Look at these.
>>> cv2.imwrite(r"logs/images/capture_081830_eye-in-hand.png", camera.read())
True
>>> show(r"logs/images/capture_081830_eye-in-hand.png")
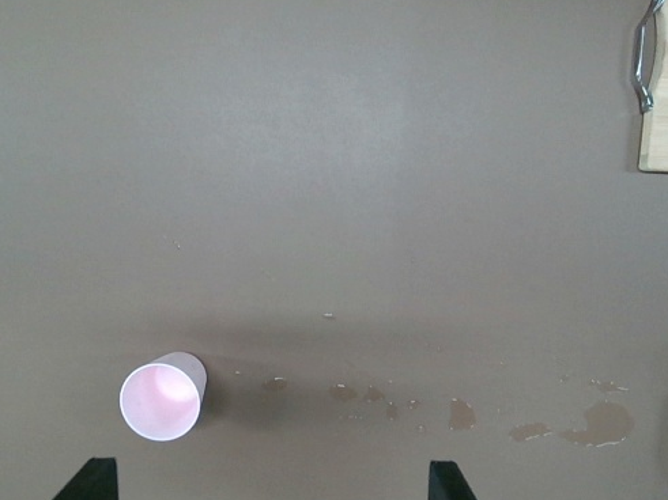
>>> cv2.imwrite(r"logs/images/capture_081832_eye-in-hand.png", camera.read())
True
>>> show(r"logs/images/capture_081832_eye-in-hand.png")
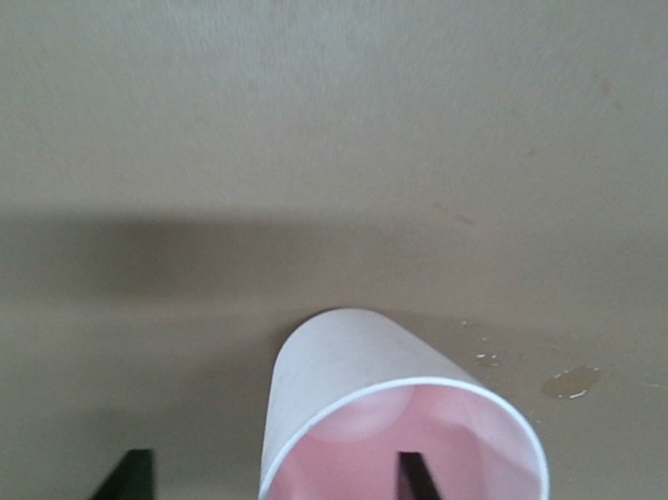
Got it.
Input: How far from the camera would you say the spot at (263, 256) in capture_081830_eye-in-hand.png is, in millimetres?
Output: About 562 mm from the camera.
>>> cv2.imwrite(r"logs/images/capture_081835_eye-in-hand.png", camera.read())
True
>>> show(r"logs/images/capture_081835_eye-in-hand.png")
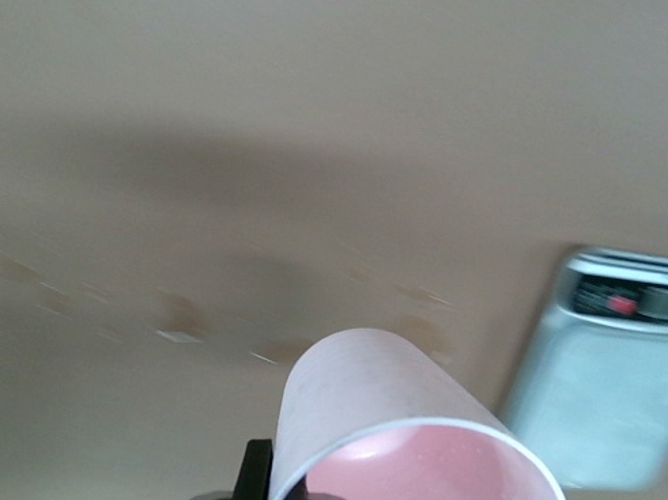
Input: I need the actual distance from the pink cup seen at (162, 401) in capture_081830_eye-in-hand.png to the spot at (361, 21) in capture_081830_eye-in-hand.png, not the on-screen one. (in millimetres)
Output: Just about 447 mm.
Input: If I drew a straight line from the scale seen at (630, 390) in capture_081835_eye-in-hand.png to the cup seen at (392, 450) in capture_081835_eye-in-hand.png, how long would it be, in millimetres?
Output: Roughly 281 mm.
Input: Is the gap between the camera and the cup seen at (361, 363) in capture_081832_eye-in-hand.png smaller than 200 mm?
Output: Yes.
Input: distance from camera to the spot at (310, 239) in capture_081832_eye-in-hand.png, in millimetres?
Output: 193 mm, roughly.
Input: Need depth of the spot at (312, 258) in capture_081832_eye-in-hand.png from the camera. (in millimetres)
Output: About 195 mm.
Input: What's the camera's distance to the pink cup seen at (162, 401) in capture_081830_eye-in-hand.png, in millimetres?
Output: Roughly 546 mm from the viewpoint.
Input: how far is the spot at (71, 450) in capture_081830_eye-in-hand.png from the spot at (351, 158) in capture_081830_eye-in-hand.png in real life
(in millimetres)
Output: Just about 452 mm.
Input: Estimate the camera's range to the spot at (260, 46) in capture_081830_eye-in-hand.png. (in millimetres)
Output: Roughly 545 mm from the viewpoint.
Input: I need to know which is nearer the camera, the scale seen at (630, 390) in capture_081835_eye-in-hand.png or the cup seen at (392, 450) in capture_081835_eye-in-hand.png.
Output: The closer one is the cup.
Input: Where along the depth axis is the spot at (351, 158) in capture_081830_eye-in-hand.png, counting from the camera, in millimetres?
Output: Its depth is about 558 mm.
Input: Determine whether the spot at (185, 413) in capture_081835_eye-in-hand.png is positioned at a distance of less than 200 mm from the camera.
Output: No.
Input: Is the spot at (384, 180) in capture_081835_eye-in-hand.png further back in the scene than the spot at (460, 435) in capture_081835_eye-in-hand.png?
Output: Yes.
